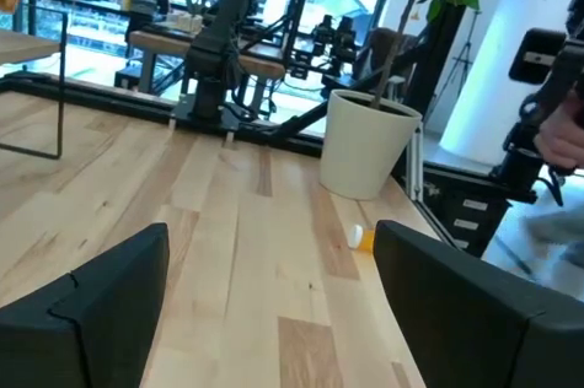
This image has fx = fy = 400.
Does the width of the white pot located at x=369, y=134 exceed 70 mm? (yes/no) yes
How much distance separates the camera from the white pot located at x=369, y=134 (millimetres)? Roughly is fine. Looks like 548 mm.
